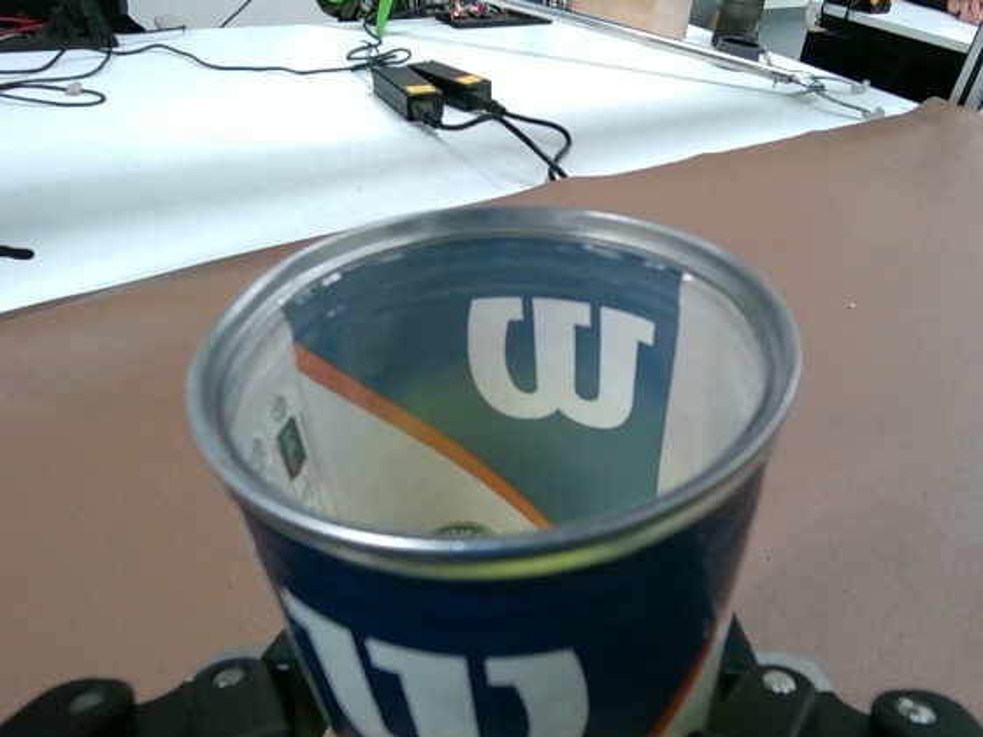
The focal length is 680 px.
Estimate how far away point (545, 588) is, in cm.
7.0
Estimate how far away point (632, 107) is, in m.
0.843
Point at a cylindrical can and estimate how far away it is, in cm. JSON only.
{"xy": [485, 425], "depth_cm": 14.2}
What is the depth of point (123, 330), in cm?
40.2
